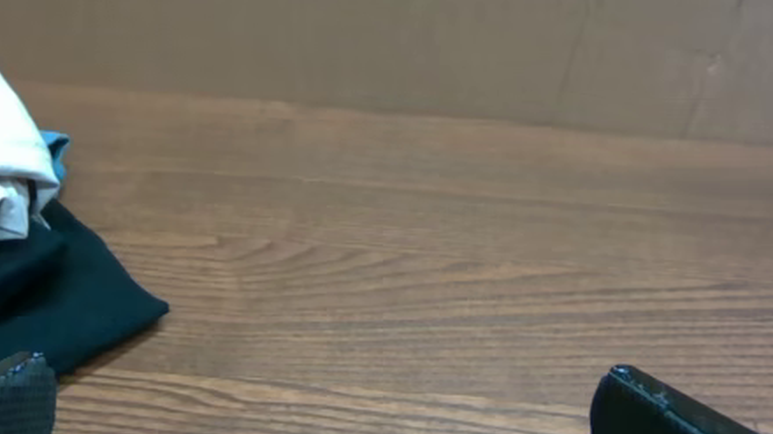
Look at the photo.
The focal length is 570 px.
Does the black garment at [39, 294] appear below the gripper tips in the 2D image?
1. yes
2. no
2
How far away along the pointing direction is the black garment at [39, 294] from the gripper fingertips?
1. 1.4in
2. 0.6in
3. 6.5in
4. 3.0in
3
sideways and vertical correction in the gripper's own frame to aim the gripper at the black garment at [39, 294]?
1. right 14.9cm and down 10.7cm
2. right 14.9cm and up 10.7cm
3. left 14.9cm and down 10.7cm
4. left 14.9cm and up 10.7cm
3
